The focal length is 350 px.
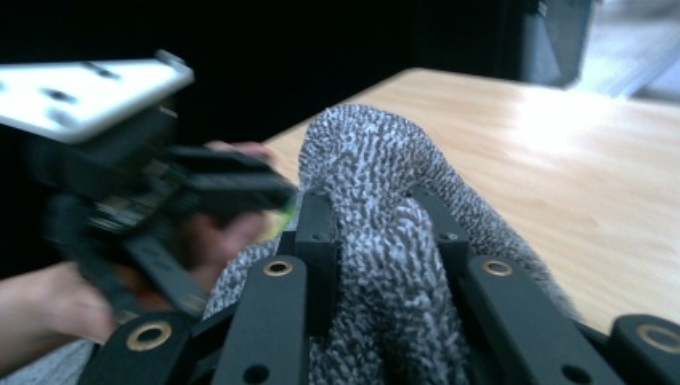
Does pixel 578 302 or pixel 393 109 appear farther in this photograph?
pixel 393 109

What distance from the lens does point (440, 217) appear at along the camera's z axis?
0.273ft

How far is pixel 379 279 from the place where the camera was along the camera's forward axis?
0.227 feet

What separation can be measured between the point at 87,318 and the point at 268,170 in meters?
0.10

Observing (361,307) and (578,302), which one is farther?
(578,302)

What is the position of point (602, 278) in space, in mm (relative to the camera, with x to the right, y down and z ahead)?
(189, 62, 248)

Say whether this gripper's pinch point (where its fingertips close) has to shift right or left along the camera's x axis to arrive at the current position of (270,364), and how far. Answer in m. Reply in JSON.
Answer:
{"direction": "left", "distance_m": 0.018}

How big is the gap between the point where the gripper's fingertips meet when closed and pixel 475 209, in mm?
36

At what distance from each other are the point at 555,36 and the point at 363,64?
101.7cm

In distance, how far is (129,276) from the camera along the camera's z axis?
15.6 cm

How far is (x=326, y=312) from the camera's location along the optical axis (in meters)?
0.07

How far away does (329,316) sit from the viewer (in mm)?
72

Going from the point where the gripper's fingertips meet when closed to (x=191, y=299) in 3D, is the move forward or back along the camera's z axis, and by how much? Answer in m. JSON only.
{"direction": "forward", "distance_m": 0.020}

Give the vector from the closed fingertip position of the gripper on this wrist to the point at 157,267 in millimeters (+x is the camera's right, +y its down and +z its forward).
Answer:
(-82, 24, 28)

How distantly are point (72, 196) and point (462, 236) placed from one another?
0.17m

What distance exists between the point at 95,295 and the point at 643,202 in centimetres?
39.3

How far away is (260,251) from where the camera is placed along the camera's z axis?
8.5 cm

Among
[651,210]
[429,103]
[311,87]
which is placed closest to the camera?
[651,210]

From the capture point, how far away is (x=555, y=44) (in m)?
1.64

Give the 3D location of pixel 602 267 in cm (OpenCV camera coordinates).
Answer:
(19.5, 5.6, 25.6)

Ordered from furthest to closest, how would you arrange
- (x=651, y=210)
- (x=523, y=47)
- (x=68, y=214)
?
(x=523, y=47), (x=651, y=210), (x=68, y=214)

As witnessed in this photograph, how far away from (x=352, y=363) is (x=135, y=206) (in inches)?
5.04

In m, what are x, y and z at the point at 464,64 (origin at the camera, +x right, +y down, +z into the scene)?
(0.485, -0.493, 1.345)

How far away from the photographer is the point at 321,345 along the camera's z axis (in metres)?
0.07

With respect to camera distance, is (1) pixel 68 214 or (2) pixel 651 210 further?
(2) pixel 651 210

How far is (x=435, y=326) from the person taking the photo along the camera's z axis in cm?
6.4

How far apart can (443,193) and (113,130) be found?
12.3 centimetres
